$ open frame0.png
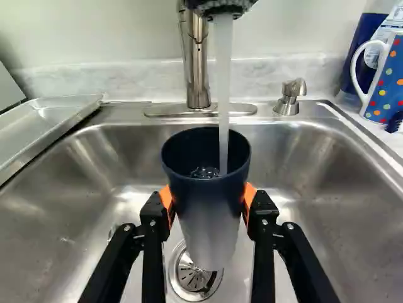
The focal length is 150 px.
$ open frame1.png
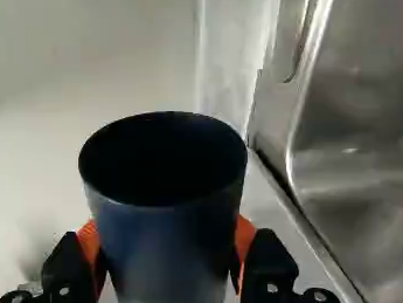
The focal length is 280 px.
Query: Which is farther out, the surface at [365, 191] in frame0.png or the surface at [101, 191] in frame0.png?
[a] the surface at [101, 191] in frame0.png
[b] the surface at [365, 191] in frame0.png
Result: [a] the surface at [101, 191] in frame0.png
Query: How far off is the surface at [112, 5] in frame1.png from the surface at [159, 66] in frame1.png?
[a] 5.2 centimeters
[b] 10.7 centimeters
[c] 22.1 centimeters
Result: [b] 10.7 centimeters
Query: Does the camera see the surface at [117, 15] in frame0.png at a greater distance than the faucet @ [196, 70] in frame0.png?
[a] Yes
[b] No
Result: [a] Yes
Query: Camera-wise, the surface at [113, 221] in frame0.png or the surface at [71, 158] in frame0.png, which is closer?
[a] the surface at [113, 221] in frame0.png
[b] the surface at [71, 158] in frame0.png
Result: [b] the surface at [71, 158] in frame0.png
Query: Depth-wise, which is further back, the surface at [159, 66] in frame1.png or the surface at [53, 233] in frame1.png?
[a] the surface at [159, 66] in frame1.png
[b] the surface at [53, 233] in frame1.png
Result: [b] the surface at [53, 233] in frame1.png
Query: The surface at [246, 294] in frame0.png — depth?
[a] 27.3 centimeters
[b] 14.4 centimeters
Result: [a] 27.3 centimeters
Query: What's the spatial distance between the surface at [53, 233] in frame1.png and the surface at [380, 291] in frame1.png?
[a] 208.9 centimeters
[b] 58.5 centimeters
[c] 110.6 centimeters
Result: [b] 58.5 centimeters
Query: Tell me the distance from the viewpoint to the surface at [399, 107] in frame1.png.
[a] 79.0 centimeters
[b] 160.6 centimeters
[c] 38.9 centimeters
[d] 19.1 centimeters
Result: [c] 38.9 centimeters
